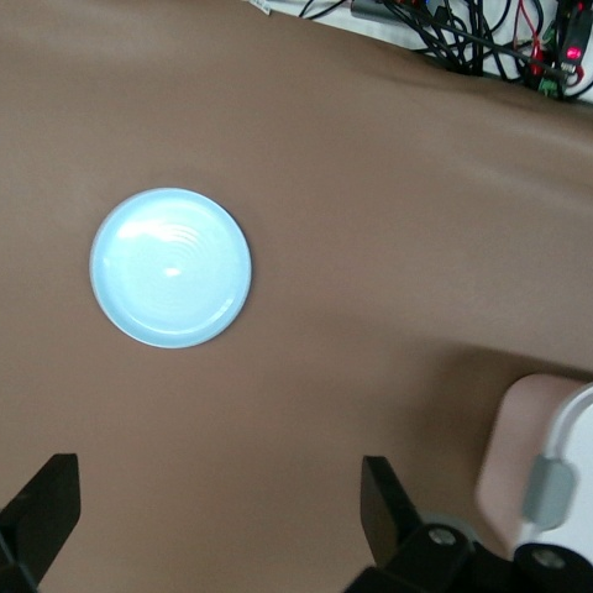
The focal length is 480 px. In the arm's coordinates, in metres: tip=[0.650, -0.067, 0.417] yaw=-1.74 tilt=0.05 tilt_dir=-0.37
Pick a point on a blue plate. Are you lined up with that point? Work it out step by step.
Blue plate: at (169, 260)
Going straight down, the gripper lands at: (238, 338)
Offset right in the picture: about -0.080 m
Offset up in the picture: about 0.097 m
Picture right, in the arm's axes = (cos(yaw), sin(yaw)) = (cos(-1.74), sin(-1.74)) = (-0.168, -0.986)
Picture up, in the arm's axes = (-sin(yaw), cos(yaw)) = (0.986, -0.168)
Move = offset right * picture right + offset up * picture up = -0.080 * (-0.168, -0.986) + 0.097 * (0.986, -0.168) = (0.109, 0.063) m
New position = tip + move = (0.650, -0.067) + (0.109, 0.063) = (0.759, -0.004) m
Distance to move = sqrt(0.109^2 + 0.063^2) = 0.126 m
Lined up (within 0.02 m)? 0.126 >= 0.02, so no
